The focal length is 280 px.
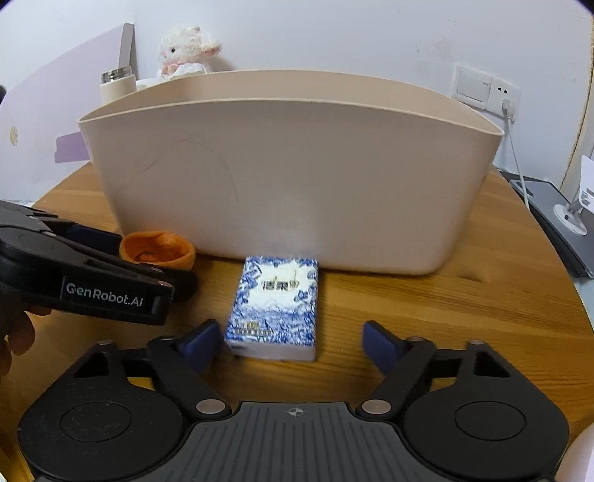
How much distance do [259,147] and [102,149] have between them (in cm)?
11.1

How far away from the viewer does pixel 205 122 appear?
0.419ft

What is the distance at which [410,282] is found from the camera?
19.5cm

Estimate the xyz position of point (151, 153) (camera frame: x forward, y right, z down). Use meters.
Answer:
(0.145, -0.085, -0.053)

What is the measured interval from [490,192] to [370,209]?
0.305 meters

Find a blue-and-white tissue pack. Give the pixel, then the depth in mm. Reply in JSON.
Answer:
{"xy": [274, 308], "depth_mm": 150}

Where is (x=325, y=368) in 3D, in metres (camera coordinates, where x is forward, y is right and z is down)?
(0.144, 0.016, 0.070)

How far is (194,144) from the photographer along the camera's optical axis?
0.137m

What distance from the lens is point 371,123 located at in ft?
0.392

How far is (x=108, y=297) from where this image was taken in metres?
0.093

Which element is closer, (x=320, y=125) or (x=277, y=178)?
(x=320, y=125)

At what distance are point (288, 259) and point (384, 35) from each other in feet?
1.828

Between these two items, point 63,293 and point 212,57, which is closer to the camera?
point 63,293

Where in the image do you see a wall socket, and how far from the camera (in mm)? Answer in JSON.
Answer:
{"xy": [487, 88], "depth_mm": 449}

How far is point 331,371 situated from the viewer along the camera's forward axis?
0.468ft

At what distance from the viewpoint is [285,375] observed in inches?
5.53

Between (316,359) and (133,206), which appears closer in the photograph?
(316,359)

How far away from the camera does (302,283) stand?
16.4 centimetres

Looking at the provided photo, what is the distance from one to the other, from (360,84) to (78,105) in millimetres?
818
